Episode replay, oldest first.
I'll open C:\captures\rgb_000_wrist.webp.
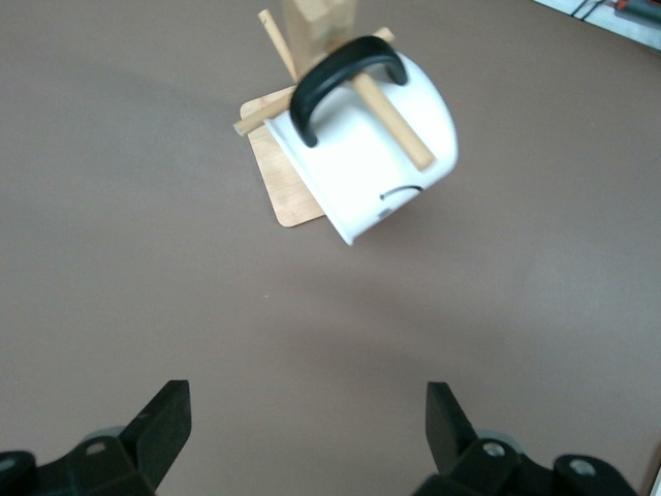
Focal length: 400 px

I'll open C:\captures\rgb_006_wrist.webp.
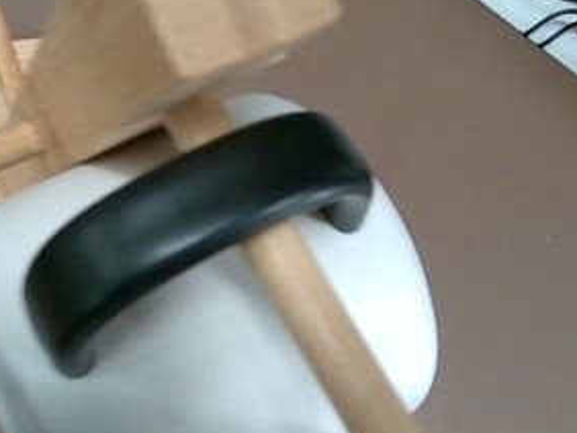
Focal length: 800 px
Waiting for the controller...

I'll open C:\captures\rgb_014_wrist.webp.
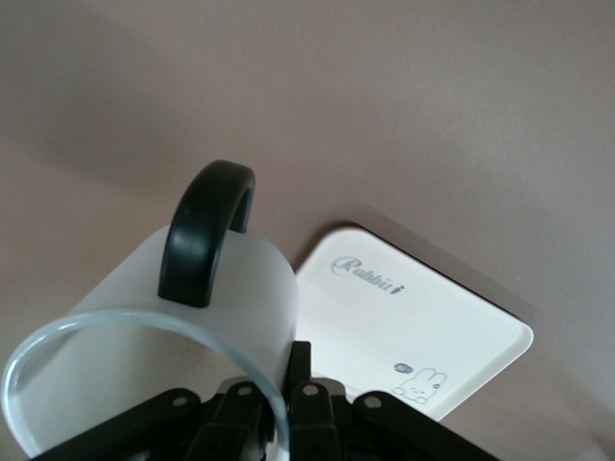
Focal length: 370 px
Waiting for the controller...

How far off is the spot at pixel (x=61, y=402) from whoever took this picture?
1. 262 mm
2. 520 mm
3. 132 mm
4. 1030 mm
3. 132 mm
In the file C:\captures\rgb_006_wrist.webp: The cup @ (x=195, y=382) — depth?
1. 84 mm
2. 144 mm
2. 144 mm
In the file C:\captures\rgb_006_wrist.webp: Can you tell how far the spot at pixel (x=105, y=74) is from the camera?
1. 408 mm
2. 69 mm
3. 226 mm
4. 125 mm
4. 125 mm
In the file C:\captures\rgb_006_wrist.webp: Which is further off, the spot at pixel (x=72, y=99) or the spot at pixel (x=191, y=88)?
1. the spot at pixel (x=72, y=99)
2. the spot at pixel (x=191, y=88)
1. the spot at pixel (x=72, y=99)
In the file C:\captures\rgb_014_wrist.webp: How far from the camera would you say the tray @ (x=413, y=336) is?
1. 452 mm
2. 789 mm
1. 452 mm
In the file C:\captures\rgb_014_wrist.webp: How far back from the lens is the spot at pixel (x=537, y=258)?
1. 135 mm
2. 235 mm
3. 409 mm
3. 409 mm
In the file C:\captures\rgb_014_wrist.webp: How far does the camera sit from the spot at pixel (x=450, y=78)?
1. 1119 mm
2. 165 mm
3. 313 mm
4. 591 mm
3. 313 mm
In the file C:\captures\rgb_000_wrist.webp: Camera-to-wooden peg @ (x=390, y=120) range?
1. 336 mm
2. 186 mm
2. 186 mm
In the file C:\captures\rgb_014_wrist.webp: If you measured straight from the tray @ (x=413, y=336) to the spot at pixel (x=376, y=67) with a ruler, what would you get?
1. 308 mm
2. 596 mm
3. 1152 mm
1. 308 mm
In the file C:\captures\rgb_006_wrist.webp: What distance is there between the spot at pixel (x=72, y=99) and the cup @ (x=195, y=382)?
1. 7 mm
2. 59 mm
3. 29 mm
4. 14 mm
2. 59 mm
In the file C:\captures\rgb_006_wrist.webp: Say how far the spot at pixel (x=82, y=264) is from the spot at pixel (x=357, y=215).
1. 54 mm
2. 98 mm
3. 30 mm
1. 54 mm
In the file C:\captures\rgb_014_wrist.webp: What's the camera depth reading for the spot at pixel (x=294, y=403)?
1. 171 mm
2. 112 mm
2. 112 mm
